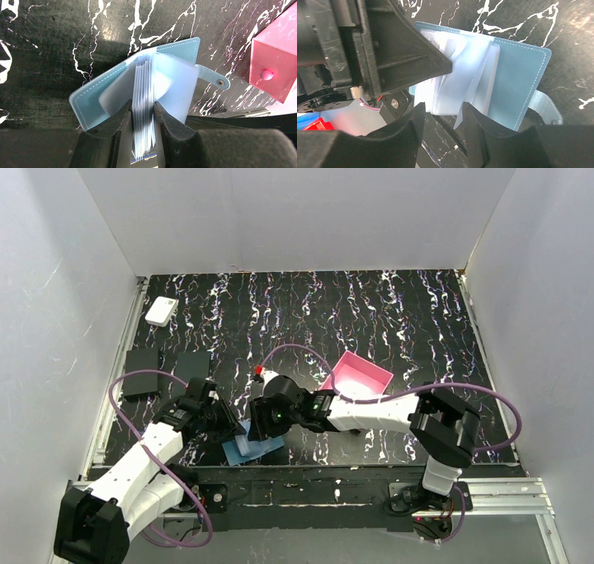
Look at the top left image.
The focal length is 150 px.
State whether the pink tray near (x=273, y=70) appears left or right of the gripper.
Confirmed: right.
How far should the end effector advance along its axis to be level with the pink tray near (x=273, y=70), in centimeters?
The pink tray near (x=273, y=70) is 10 centimeters ahead.
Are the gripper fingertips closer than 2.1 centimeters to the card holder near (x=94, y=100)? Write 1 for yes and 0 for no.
0
